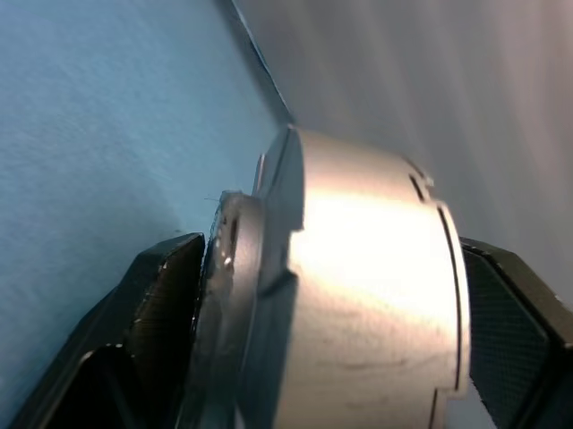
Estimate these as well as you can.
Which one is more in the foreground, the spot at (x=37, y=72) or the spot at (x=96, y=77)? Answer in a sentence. The spot at (x=37, y=72) is in front.
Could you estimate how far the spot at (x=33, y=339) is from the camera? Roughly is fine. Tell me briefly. Around 3 inches.
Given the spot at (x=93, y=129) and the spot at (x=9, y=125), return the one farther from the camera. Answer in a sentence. The spot at (x=93, y=129) is deeper.
